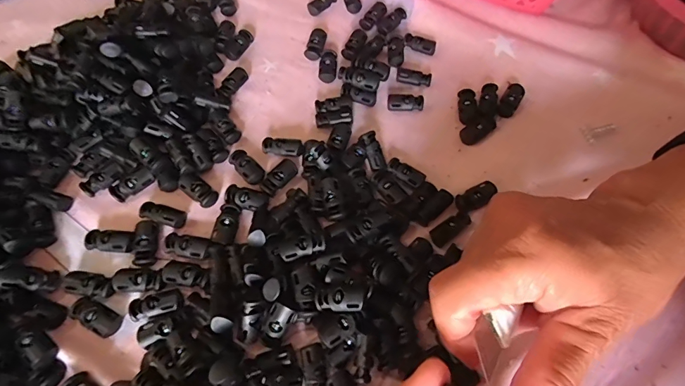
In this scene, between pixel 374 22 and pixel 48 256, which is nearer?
pixel 48 256

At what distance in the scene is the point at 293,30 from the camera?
0.358 m

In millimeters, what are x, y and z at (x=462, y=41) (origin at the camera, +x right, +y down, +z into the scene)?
(101, -127, 338)

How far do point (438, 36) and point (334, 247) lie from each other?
7.95 inches

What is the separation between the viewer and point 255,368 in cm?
23.1

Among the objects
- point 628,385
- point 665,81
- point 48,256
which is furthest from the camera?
point 665,81

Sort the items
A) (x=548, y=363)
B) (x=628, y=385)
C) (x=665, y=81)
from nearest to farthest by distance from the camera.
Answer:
(x=548, y=363) → (x=628, y=385) → (x=665, y=81)

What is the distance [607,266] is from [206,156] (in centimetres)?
24.6

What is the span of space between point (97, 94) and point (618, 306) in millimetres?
338

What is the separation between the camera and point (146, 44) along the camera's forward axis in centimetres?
31.9

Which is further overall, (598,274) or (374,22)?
(374,22)

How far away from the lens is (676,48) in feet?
1.021

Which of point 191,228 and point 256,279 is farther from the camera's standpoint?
point 191,228

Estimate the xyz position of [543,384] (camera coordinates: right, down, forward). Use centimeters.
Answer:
(7.8, 7.3, 15.8)

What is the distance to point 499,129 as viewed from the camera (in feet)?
0.977

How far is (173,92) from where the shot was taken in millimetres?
296

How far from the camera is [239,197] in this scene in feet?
0.919

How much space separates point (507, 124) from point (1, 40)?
0.414 metres

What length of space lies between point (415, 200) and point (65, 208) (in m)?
0.227

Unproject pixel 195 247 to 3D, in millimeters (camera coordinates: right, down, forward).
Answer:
(-90, 33, 265)

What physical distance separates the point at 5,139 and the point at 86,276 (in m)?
0.116

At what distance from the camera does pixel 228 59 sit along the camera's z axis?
0.343 m

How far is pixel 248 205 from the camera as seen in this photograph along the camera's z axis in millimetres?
279
